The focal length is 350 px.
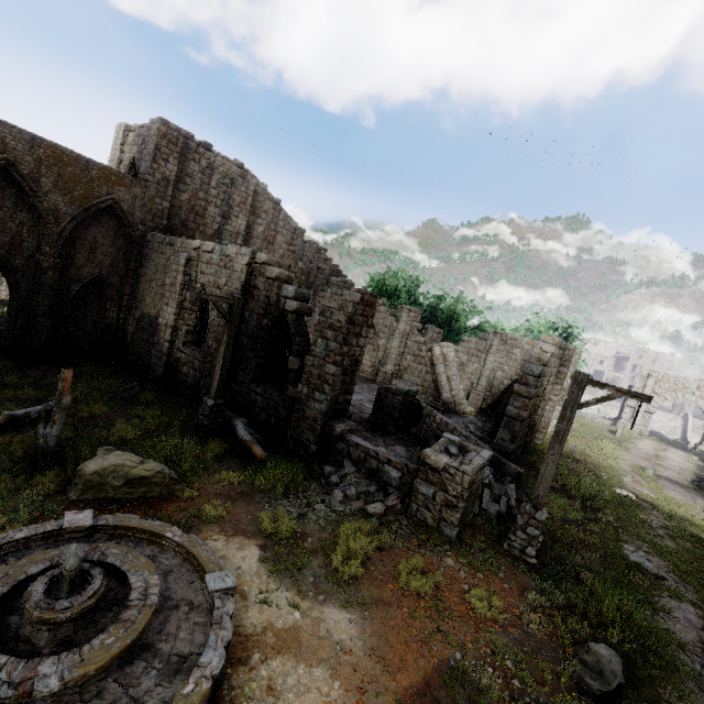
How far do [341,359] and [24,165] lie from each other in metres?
16.1

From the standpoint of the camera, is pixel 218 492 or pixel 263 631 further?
pixel 218 492

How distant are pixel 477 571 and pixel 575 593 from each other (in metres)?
2.27

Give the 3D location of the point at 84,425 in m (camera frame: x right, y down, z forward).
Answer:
(-8.32, 2.27, 10.94)

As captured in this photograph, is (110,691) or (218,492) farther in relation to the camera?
(218,492)

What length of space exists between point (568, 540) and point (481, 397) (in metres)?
17.1

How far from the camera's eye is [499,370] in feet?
87.2

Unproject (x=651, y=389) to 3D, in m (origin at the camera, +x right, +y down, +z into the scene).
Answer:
(27.62, 3.50, 32.44)

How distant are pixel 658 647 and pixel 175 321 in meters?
18.9

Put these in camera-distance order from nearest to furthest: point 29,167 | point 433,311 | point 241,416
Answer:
1. point 241,416
2. point 29,167
3. point 433,311

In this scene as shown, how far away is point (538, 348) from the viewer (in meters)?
15.6

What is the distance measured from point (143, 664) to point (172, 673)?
1.20ft

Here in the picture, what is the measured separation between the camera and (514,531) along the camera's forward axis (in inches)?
349

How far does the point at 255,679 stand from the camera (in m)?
4.62

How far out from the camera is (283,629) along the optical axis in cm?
538

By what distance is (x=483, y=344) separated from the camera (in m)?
27.4

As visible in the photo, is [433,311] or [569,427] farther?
[433,311]

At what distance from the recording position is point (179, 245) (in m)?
17.2

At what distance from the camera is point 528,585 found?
25.6 ft

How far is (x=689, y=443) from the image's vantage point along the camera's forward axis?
115 ft

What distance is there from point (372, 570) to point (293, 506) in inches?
98.6

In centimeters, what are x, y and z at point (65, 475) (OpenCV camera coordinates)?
(-644, 278, 791)

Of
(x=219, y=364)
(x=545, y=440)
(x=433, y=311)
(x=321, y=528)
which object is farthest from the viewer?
(x=433, y=311)
